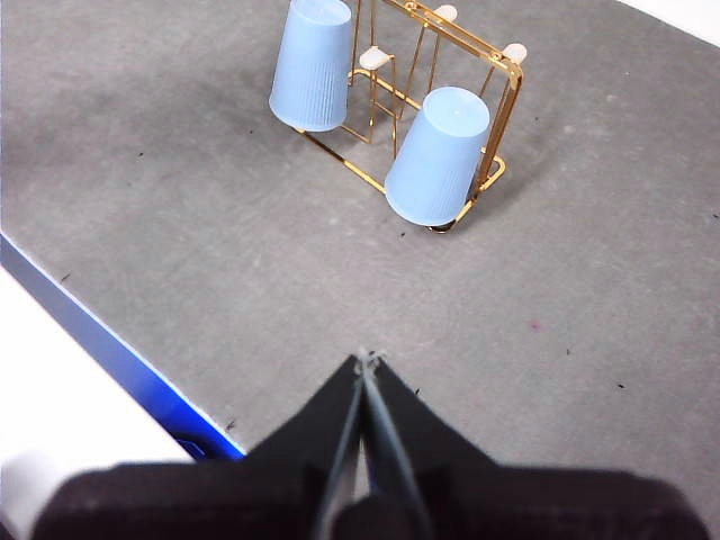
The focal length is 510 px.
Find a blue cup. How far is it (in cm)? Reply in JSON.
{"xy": [308, 96], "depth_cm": 46.4}
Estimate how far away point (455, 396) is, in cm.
45.0
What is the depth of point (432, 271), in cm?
50.6
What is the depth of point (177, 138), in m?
0.562
